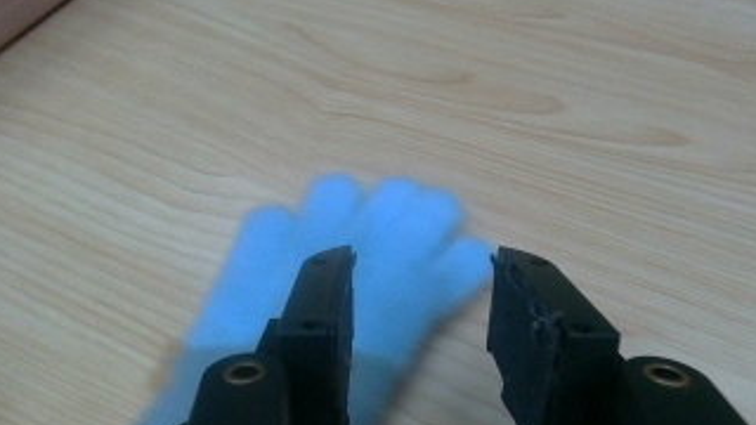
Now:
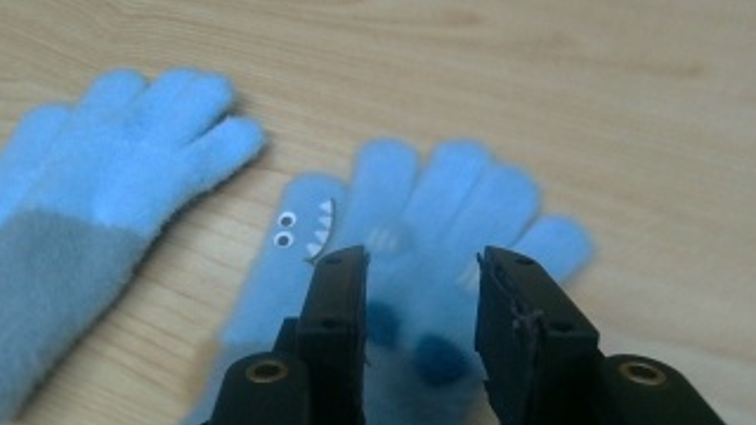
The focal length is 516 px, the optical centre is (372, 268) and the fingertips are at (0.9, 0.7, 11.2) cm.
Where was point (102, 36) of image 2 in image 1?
[305, 133]
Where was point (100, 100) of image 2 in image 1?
[321, 207]
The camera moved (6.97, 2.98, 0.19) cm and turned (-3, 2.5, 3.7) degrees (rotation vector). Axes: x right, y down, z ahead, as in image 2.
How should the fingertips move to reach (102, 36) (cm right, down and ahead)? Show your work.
Same point in image 1: (305, 133)
Lens distortion: small
Corrected for the turn = (305, 133) rotated by (3, -2.5, -3.7) degrees = (271, 108)
Parallax in x = 271 - 102 = 169 px
Pixels from centre = 271 - 372 = -101 px
Depth = (focal length * move right - pixels from centre * move ahead) / parallax = (516 * 6.97 - (-101) * 0.19) / 169 = (3596.52 - (-19.19)) / 169 = 3615.71 / 169 = 21.4 cm
Right of the camera = (x - centre x) * depth / focal length = (102 - 372) * 21.4 / 516 = -11.2 cm
Down from the camera = (y - centre y) * depth / focal length = (36 - 268) * 21.4 / 516 = -9.6 cm
Offset = (right, down, depth) - fingertips = (-11.2, -9.6, 21.4) - (0.9, 0.7, 11.2) = (-12.1, -10.3, 10.2) cm
Between the fingers? no
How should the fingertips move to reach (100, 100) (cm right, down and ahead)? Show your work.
Same point in image 1: (321, 207)
Lens distortion: small
Corrected for the turn = (321, 207) rotated by (3, -2.5, -3.7) degrees = (293, 183)
Parallax in x = 293 - 100 = 193 px
Pixels from centre = 293 - 372 = -79 px
Depth = (focal length * move right - pixels from centre * move ahead) / parallax = (516 * 6.97 - (-79) * 0.19) / 193 = (3596.52 - (-15.01)) / 193 = 3611.53 / 193 = 18.7 cm
Right of the camera = (x - centre x) * depth / focal length = (100 - 372) * 18.7 / 516 = -9.9 cm
Down from the camera = (y - centre y) * depth / focal length = (100 - 268) * 18.7 / 516 = -6.1 cm
Offset = (right, down, depth) - fingertips = (-9.9, -6.1, 18.7) - (0.9, 0.7, 11.2) = (-10.8, -6.8, 7.5) cm
Between the fingers? no
